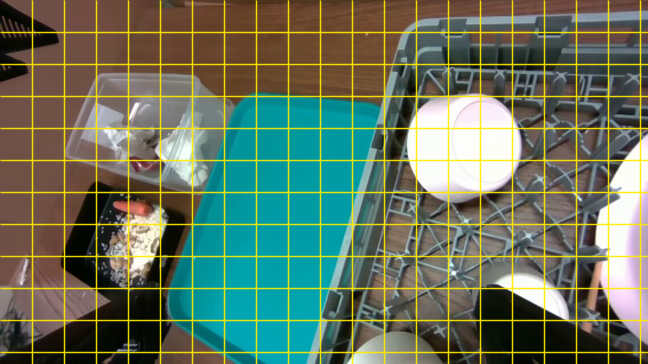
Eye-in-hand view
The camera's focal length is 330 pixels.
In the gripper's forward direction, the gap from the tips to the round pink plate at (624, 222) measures 7.3 in.
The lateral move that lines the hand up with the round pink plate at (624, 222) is 10.9 in right.
